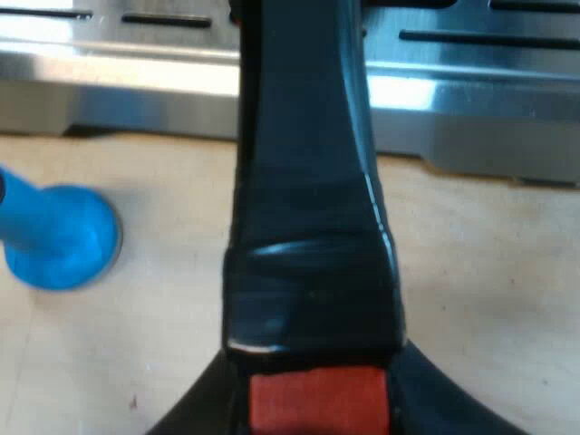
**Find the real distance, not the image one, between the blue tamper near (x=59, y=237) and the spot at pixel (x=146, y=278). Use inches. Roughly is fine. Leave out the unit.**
2

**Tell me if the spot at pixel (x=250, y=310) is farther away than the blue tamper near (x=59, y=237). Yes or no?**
no

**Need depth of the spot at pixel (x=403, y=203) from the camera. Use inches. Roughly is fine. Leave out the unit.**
10

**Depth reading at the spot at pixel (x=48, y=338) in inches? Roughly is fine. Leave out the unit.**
10

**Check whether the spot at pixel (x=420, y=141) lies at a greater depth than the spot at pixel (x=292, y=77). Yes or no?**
yes

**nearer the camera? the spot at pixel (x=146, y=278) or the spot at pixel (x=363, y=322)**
spot at pixel (x=363, y=322)

